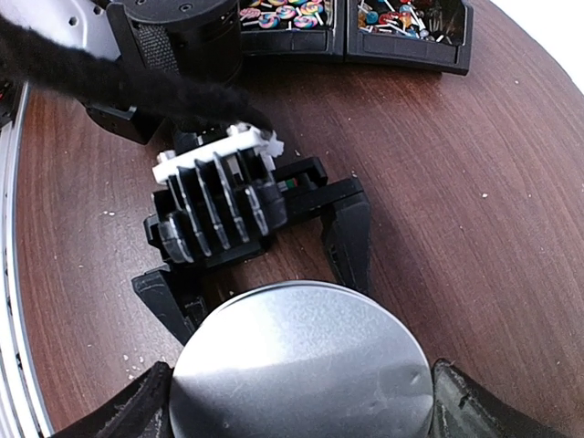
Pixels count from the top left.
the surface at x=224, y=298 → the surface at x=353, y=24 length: 9.4 inches
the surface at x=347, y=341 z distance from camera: 3.2 inches
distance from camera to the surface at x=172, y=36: 4.1 inches
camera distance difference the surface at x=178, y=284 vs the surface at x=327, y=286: 3.0 inches
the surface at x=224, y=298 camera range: 7.9 inches
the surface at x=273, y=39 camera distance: 9.2 inches
